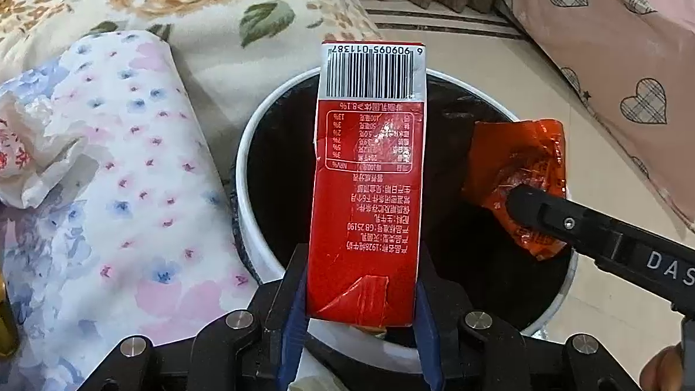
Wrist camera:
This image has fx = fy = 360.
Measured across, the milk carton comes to 3.0 centimeters.
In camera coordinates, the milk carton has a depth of 10.0 centimeters.
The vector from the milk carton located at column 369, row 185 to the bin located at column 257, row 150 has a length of 10.3 centimeters.
